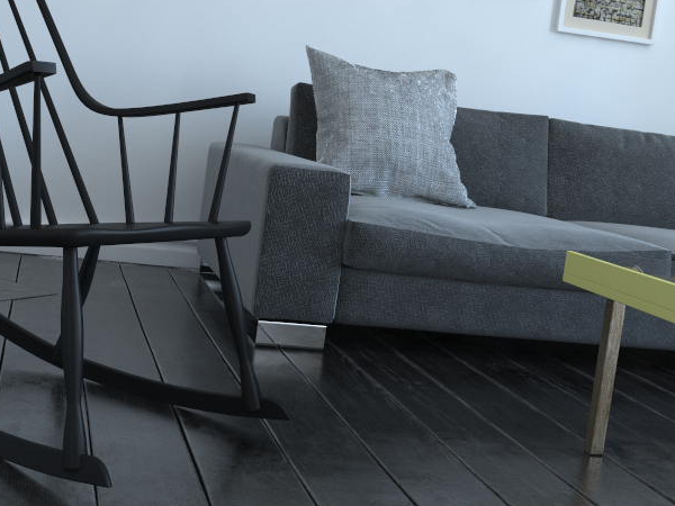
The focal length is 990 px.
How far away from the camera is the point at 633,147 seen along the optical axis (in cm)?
366

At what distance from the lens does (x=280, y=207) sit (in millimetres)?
2536

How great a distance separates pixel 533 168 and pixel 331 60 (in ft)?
2.84

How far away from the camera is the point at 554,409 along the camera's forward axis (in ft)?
7.85

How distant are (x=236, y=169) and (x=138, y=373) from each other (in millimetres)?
922

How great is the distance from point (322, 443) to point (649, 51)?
2.77 meters

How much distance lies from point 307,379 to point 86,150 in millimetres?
1563

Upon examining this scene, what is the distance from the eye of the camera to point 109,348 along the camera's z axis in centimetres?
237

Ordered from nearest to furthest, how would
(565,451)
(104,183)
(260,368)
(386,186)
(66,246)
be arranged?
(66,246) < (565,451) < (260,368) < (386,186) < (104,183)

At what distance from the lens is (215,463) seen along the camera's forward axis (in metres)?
1.71

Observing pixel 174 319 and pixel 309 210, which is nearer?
pixel 309 210

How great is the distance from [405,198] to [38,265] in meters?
1.25

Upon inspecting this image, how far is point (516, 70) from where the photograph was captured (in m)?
3.91

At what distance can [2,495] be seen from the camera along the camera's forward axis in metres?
1.45

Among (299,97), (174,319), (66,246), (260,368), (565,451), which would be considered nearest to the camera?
(66,246)

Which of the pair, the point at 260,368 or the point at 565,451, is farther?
the point at 260,368

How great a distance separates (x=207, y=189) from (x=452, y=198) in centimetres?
85

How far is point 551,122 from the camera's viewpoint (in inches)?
142

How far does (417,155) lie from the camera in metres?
3.09

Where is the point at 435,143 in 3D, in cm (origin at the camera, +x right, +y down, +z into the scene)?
(31, -35, 312)

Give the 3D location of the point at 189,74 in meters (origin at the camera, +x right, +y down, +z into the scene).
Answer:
(-0.54, -0.65, 3.55)

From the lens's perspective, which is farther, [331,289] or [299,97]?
[299,97]

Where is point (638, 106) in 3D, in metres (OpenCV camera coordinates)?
(1.21, -0.60, 4.08)
